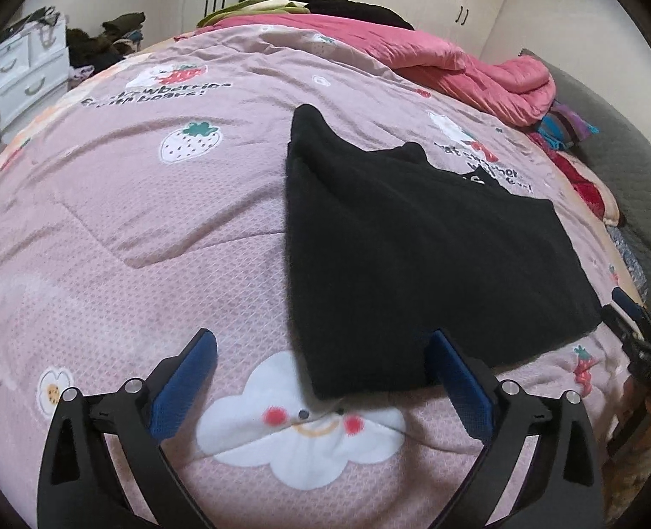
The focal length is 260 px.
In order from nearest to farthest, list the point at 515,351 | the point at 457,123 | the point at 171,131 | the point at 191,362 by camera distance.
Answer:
the point at 191,362
the point at 515,351
the point at 171,131
the point at 457,123

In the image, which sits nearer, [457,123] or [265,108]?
[265,108]

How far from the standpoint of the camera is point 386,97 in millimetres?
423

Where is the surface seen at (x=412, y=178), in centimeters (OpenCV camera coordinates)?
(8.2, -8.1, 22.7)

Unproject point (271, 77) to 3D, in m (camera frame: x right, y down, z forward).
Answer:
(-0.086, -0.301, 0.338)

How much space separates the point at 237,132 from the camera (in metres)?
0.231

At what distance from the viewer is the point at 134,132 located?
198 mm

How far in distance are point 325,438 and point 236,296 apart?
0.289 ft

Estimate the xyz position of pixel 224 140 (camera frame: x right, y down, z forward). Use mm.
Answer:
(-97, -120, 219)

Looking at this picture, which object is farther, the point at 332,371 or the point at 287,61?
the point at 287,61

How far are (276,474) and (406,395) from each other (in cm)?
7.9

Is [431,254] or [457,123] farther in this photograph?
[457,123]

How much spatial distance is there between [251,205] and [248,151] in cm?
7.2

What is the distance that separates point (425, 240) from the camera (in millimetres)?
174

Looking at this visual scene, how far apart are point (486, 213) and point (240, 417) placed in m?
0.269

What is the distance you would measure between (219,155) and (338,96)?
248 mm

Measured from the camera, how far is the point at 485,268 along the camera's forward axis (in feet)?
0.590

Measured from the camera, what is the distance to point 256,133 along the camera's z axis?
0.236 meters

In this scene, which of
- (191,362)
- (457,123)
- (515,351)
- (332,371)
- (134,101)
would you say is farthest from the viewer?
(457,123)

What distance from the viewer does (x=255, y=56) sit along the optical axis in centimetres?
37.2

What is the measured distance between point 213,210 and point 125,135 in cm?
17.1

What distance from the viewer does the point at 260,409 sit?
0.102 m

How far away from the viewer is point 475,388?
2.79 inches
